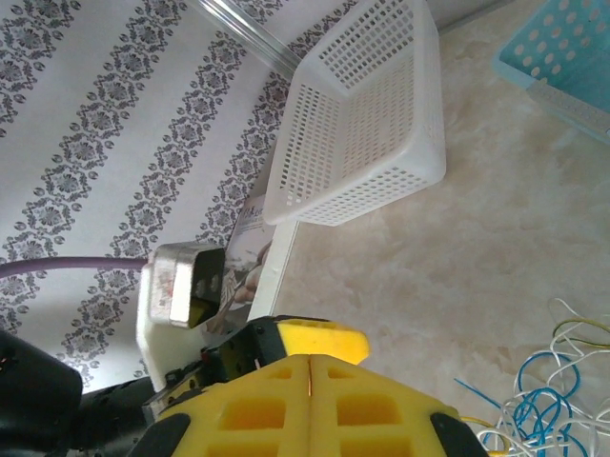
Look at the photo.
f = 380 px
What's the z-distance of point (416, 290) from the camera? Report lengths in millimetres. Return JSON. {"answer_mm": 403}
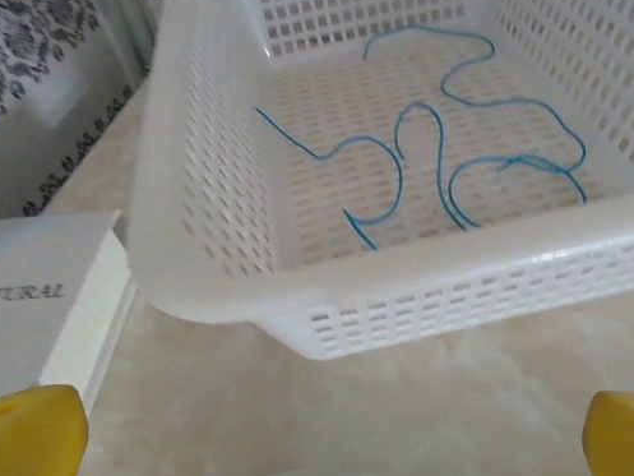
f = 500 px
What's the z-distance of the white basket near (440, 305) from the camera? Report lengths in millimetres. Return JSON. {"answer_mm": 191}
